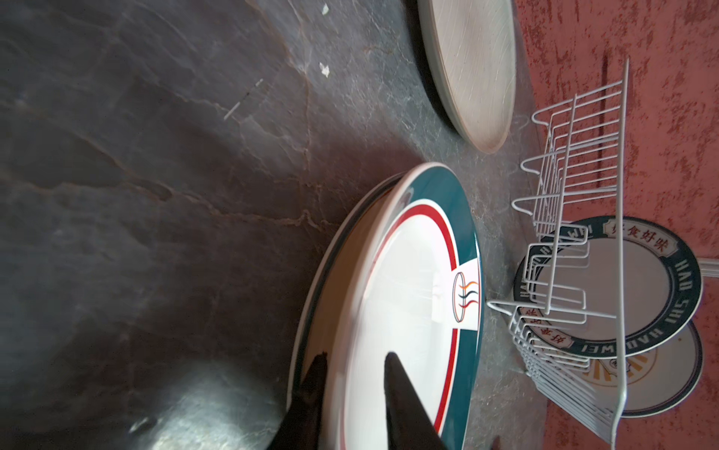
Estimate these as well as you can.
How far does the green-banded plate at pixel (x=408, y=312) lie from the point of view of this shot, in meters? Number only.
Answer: 0.17
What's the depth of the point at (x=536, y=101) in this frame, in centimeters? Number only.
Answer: 50
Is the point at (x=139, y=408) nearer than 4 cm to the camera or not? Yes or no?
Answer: no
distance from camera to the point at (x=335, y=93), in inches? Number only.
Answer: 5
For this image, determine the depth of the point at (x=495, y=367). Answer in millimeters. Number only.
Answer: 338
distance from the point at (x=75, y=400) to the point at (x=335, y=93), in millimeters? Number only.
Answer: 148
